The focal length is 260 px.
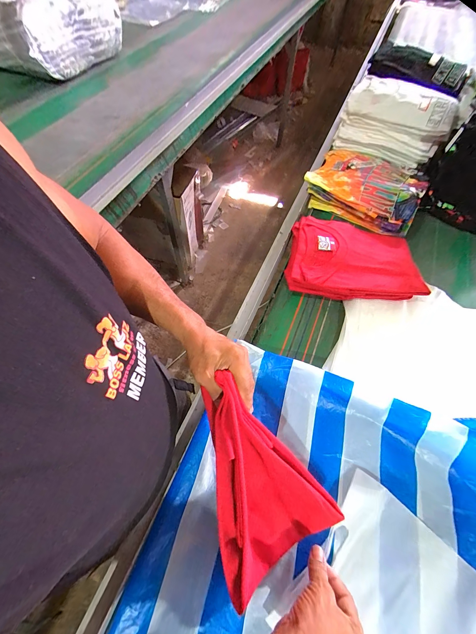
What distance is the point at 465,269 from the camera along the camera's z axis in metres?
0.646

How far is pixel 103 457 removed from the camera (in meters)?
0.217

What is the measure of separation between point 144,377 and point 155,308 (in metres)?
0.124

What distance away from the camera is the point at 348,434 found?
44.6 cm

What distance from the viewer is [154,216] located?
1.418 meters

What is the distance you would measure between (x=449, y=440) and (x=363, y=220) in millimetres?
548

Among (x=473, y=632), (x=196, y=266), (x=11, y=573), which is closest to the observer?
(x=11, y=573)

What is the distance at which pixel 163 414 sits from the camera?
1.073 ft

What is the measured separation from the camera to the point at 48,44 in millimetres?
914

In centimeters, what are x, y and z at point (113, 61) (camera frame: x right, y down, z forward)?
(-51.6, -105.7, 109.6)

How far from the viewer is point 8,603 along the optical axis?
0.138 meters

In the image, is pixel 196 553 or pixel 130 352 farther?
pixel 196 553

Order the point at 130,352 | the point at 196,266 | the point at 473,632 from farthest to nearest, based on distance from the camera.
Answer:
the point at 196,266 → the point at 473,632 → the point at 130,352

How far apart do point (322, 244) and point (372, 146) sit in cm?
48.4

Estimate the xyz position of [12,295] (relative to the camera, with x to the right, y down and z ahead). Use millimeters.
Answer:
(-143, -13, 162)

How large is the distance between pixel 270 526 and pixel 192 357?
0.264m

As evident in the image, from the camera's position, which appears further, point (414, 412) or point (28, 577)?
point (414, 412)

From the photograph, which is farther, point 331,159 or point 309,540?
point 331,159

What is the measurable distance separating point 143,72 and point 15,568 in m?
1.549

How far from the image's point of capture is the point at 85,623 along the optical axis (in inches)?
13.38

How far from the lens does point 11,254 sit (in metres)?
0.165

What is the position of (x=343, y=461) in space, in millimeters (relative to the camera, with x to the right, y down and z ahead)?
(182, 250, 431)

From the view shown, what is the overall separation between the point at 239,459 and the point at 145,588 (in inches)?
9.01
